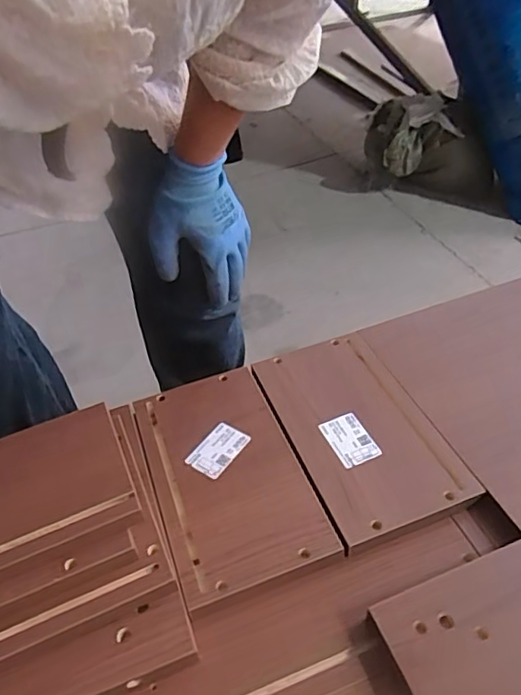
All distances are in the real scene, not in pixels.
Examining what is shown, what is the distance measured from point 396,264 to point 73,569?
1239mm

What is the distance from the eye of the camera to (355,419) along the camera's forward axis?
0.575 m

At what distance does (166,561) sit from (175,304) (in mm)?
327

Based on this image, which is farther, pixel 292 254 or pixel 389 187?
pixel 389 187

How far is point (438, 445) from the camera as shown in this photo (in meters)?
0.545

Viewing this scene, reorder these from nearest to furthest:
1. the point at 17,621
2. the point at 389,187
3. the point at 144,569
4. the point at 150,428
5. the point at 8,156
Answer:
the point at 17,621 → the point at 144,569 → the point at 8,156 → the point at 150,428 → the point at 389,187

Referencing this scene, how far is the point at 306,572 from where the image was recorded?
493mm

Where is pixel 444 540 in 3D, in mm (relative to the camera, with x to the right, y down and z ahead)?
(164, 172, 496)

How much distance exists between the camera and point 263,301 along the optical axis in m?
1.339

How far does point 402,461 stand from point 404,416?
0.195 ft

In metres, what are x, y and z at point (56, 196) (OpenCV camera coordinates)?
(-0.197, -0.146, 0.537)

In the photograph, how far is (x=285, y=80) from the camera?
46.5 centimetres

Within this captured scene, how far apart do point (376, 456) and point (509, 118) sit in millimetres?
1301

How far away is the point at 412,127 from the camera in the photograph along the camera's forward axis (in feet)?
5.386

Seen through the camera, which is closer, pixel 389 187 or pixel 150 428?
pixel 150 428

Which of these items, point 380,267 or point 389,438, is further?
point 380,267

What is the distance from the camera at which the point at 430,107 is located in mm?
1696

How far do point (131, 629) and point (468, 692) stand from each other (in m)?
0.253

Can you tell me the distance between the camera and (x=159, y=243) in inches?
23.55

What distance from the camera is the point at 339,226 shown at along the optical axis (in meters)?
1.663

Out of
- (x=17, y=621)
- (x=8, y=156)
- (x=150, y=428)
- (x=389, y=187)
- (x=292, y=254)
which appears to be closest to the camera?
(x=17, y=621)

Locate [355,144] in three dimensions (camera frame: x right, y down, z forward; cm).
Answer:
(35.1, -74.5, 204.5)

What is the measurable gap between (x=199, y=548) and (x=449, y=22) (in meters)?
1.548
